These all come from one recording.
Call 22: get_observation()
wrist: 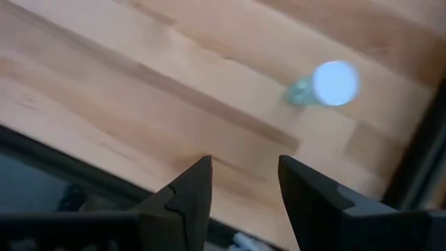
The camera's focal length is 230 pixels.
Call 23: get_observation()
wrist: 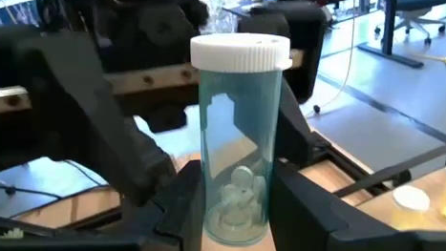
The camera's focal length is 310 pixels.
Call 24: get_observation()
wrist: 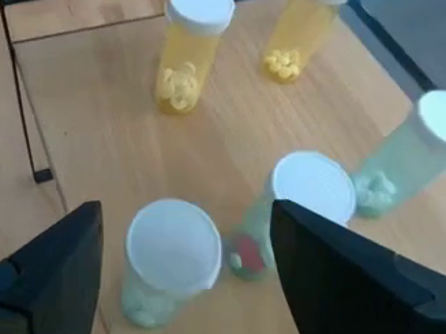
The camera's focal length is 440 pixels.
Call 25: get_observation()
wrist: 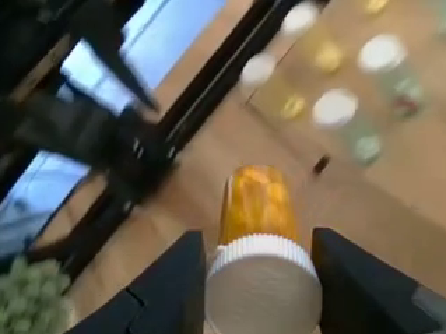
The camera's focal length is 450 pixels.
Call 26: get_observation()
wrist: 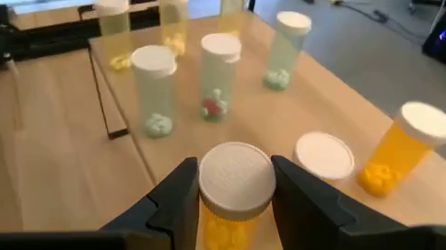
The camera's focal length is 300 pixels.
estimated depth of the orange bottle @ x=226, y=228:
10.4cm
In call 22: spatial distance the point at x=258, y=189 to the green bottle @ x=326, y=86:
10.9cm
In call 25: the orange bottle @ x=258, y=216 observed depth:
11.7cm
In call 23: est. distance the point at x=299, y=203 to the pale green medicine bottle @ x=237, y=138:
2.4cm
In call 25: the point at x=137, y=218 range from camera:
70.1cm
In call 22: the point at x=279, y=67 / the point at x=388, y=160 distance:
13.0cm
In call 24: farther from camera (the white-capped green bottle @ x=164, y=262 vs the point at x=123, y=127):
the point at x=123, y=127
